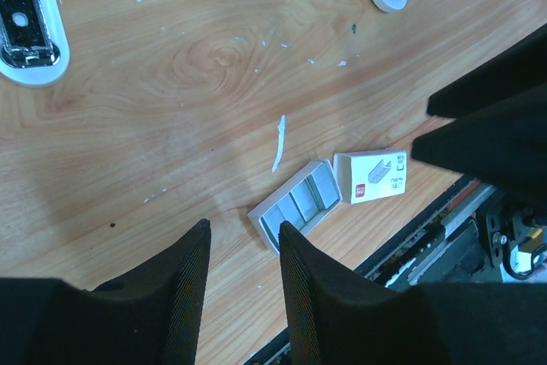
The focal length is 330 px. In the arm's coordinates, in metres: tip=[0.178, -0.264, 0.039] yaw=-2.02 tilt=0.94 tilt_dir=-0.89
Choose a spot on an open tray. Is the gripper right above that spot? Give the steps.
Open tray: pixel (258, 220)
Where the gripper would land: (213, 216)
Gap right in the image ≈ 0.022 m
Gap up in the image ≈ -0.003 m
Image right, in the arm's axes = (cos(yaw), sin(yaw)) = (cos(-2.02), sin(-2.02)) = (-0.434, -0.901)
Image up, in the arm's axes = (-sin(yaw), cos(yaw)) = (0.901, -0.434)
Move = gap right × image right + gap up × image up = 0.022 × (-0.434, -0.901) + (-0.003) × (0.901, -0.434) = (-0.012, -0.019) m
New position = tip + move = (0.178, -0.264) + (-0.012, -0.019) = (0.166, -0.283) m
Distance to move = √((-0.012)² + (-0.019)²) = 0.022 m
Lined up (within 0.02 m)? 0.022 ≥ 0.02, so no
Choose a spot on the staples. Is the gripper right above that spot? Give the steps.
Staples: pixel (299, 204)
Where the gripper would land: (213, 216)
Gap right in the image ≈ 0.052 m
Gap up in the image ≈ 0.005 m
Image right, in the arm's axes = (cos(yaw), sin(yaw)) = (cos(-2.02), sin(-2.02)) = (-0.434, -0.901)
Image up, in the arm's axes = (-sin(yaw), cos(yaw)) = (0.901, -0.434)
Move = gap right × image right + gap up × image up = 0.052 × (-0.434, -0.901) + 0.005 × (0.901, -0.434) = (-0.018, -0.049) m
New position = tip + move = (0.178, -0.264) + (-0.018, -0.049) = (0.160, -0.313) m
Distance to move = √((-0.018)² + (-0.049)²) = 0.052 m
Lined up (within 0.02 m)? 0.052 ≥ 0.02, so no
